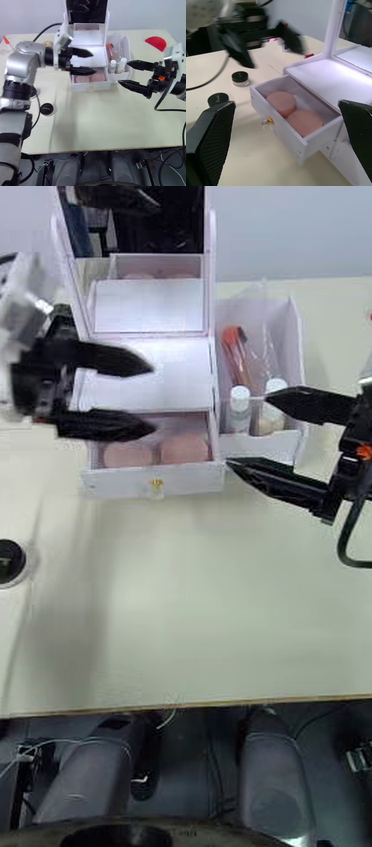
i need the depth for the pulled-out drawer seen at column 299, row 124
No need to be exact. ~24 cm.
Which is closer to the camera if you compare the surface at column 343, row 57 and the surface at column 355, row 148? The surface at column 355, row 148.
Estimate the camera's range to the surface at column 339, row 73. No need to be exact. ~32 cm.
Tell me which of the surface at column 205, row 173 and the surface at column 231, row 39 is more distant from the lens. The surface at column 231, row 39.
